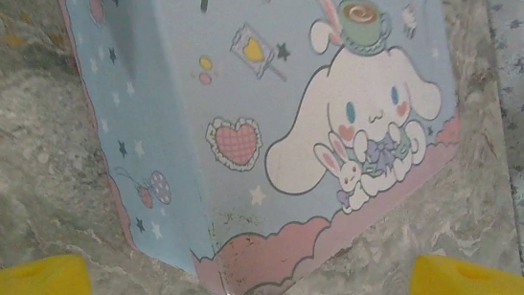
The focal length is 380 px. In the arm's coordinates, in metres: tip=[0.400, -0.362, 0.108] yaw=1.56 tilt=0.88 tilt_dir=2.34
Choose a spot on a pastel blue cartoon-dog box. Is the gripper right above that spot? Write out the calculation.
Pastel blue cartoon-dog box: at (261, 45)
Where the gripper would land: (212, 265)
Gap right in the image ≈ 0.012 m
Gap up in the image ≈ 0.065 m
Image right, in the arm's axes = (cos(yaw), sin(yaw)) = (cos(1.56), sin(1.56)) = (0.011, 1.000)
Image up, in the arm's axes = (-sin(yaw), cos(yaw)) = (-1.000, 0.011)
Move = gap right × image right + gap up × image up = 0.012 × (0.011, 1.000) + 0.065 × (-1.000, 0.011) = (-0.065, 0.013) m
Target = tip + move = (0.400, -0.362) + (-0.065, 0.013) = (0.335, -0.349) m
Distance to move = √((-0.065)² + 0.013²) = 0.066 m
Lined up (within 0.02 m)? 0.066 ≥ 0.02, so no
